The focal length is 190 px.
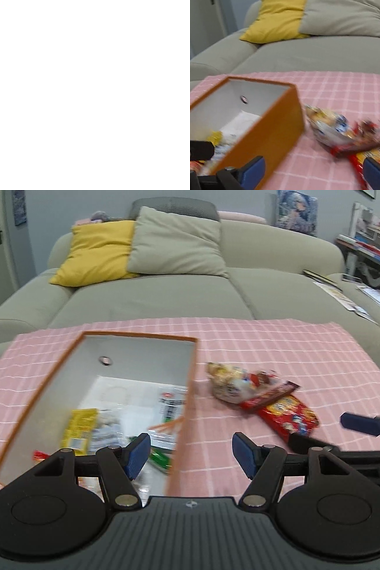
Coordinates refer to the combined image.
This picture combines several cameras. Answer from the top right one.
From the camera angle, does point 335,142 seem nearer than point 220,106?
Yes

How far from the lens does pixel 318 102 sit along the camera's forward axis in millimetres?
479

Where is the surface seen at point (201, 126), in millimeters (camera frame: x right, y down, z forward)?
(-207, 71, 427)

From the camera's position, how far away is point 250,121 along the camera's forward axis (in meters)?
0.482

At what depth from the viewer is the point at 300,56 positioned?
78.3cm

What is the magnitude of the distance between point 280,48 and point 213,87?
55.4 centimetres

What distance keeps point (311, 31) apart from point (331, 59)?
0.999 ft

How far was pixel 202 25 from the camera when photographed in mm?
2494

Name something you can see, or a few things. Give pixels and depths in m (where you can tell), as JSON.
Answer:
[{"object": "pale bag", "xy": [330, 126], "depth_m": 0.307}, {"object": "bar", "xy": [365, 144], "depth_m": 0.302}, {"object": "red packet", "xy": [378, 156]}, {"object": "box", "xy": [267, 141], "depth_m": 0.304}]

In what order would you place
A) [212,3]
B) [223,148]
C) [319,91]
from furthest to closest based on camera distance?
[212,3]
[319,91]
[223,148]

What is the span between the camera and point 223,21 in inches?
112.13

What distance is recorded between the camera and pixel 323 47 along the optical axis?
32.07 inches

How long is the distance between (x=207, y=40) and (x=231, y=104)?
2532mm

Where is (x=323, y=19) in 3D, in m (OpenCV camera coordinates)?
(0.183, -0.390, 0.903)

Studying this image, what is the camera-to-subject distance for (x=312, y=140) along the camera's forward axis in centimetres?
38.1

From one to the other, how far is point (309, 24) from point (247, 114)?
637 millimetres

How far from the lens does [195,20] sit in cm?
235.1

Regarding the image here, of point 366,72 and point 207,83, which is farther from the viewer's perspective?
point 207,83
